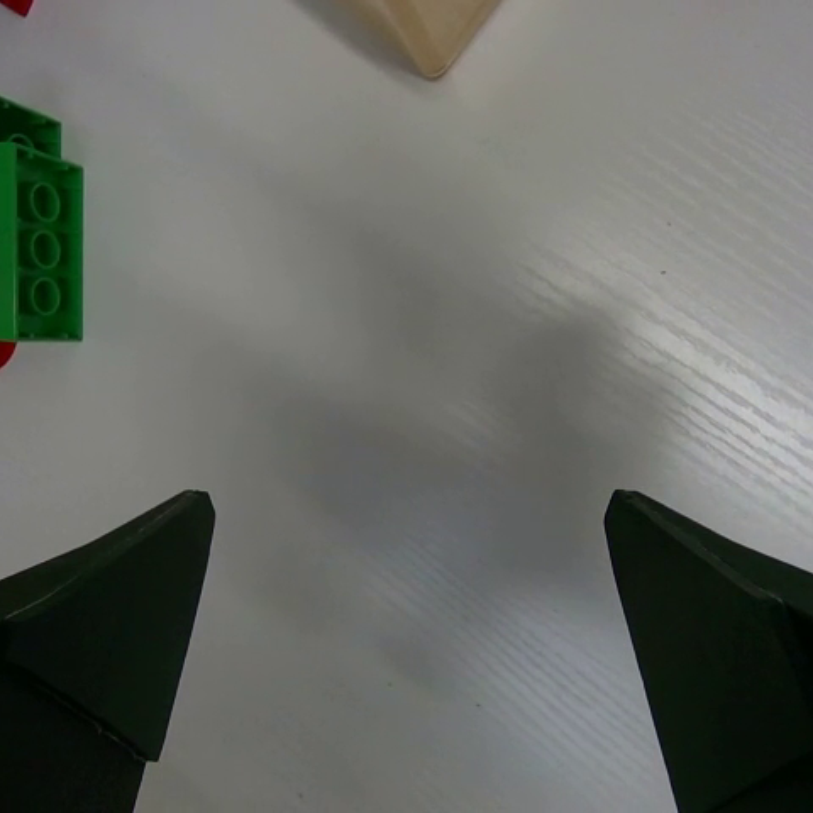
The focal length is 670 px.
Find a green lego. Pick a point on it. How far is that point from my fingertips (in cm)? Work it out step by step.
Where the fingertips would meet: at (406, 511), depth ~ 14.9 cm
Green lego: at (12, 199), depth ~ 21.2 cm
Forward = object depth - fingertip depth = 21.2 - 14.9 = 6.3 cm
Right of the fingertips ~ -12.8 cm
Down from the fingertips ~ -9.1 cm
Total distance = sqrt(forward**2 + right**2 + down**2) = sqrt(6.3**2 + (-12.8)**2 + (-9.1)**2) = 16.9 cm
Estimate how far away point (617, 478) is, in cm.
20.7
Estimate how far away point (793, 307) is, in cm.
19.2
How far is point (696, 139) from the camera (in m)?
0.19
